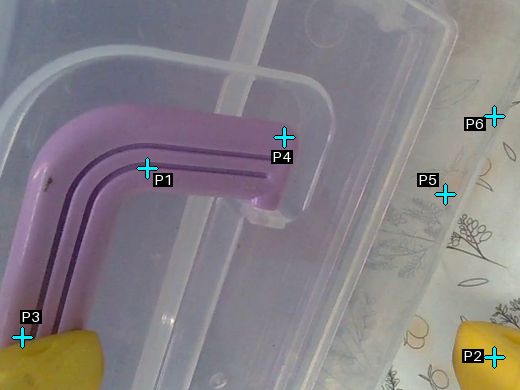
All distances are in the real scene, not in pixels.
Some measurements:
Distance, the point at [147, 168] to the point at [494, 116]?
12.8 centimeters.
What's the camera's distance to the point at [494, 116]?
14.5 centimeters.
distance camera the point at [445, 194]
15.5 centimeters.
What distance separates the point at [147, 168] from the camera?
9.0 centimeters.
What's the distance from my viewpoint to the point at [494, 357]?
7.6 centimeters.
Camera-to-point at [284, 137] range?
9.9 centimeters.
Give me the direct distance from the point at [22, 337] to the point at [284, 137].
7.4 centimeters.
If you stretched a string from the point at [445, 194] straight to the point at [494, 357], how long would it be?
9.0 centimeters.
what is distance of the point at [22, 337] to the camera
8.6 centimeters.
